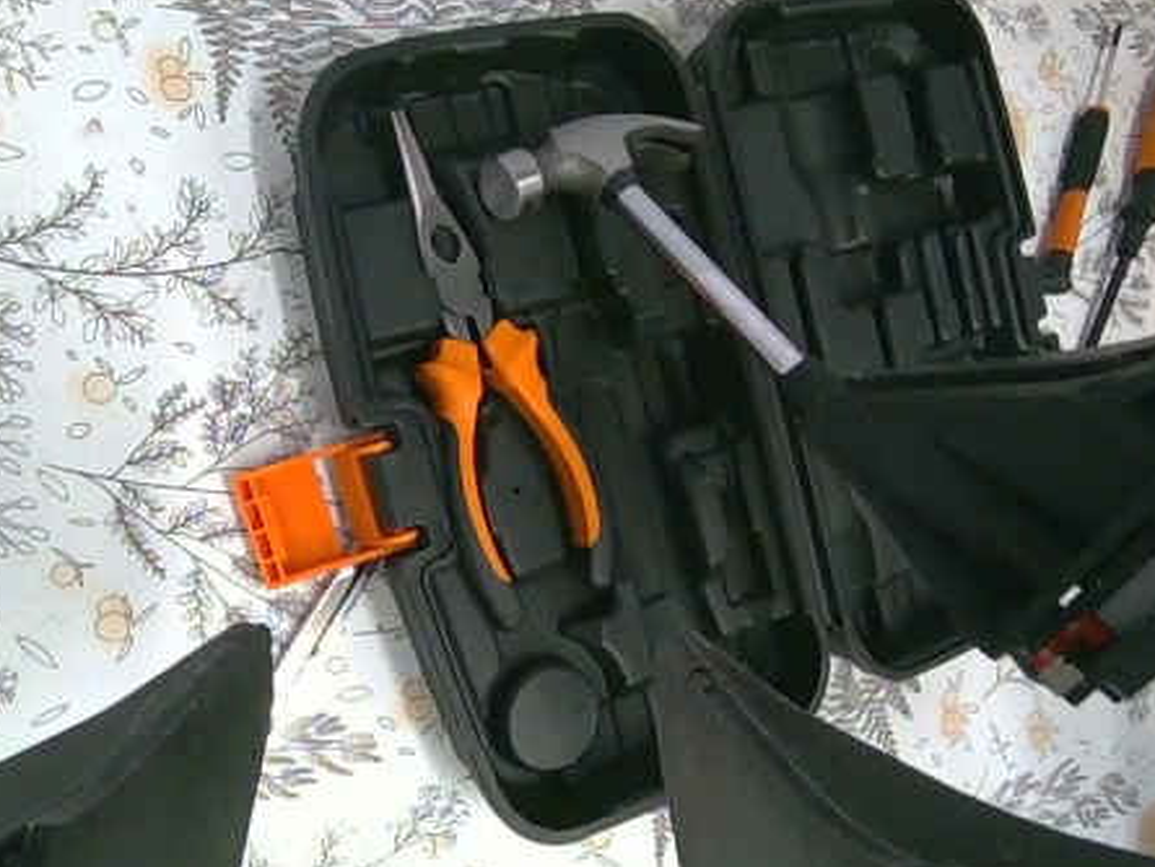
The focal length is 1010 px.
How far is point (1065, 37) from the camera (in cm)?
46.8
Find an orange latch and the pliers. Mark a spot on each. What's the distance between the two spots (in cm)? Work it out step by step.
Orange latch: at (297, 533), depth: about 30.6 cm
Pliers: at (486, 351), depth: about 31.5 cm
Gap in the image plane: about 8.0 cm
Depth gap = 31.5 - 30.6 = 0.9 cm
Straight-line distance = sqrt(gap in the image plane^2 + depth gap^2) = sqrt(8.0^2 + 0.9^2) = 8.1 cm
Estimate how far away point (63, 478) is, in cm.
28.7
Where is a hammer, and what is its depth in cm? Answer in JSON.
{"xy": [585, 162], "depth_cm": 31.8}
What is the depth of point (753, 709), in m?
0.109
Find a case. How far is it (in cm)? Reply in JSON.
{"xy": [855, 188], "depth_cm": 39.3}
